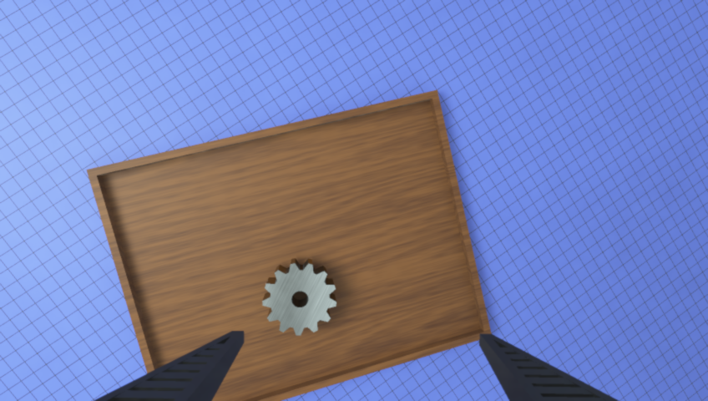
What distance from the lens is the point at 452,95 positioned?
0.339 meters

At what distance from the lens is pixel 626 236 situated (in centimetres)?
36.7

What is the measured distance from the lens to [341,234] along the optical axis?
1.082 ft

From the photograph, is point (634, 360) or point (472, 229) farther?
point (634, 360)

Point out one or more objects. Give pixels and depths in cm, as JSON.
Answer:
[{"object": "gear", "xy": [295, 307], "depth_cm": 30.7}, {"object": "tray", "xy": [300, 206], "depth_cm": 32.4}]

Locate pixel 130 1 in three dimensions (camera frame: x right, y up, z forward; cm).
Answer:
(-17.4, 15.5, 30.3)

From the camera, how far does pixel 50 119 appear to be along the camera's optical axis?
30.0cm

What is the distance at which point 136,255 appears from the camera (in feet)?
1.017

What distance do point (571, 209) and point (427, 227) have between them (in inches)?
5.48

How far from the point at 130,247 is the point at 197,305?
7.0cm

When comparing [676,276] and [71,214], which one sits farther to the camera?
[676,276]

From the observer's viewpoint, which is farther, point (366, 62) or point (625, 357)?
point (625, 357)

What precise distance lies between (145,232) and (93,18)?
0.170 metres

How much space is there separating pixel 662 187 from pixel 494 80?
19.5 centimetres

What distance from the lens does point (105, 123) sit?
0.305 meters

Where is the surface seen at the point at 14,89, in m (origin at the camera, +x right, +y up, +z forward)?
(-0.258, 0.084, 0.296)

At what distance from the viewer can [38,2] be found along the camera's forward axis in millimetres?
295

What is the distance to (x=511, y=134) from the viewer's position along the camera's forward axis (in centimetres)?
34.8
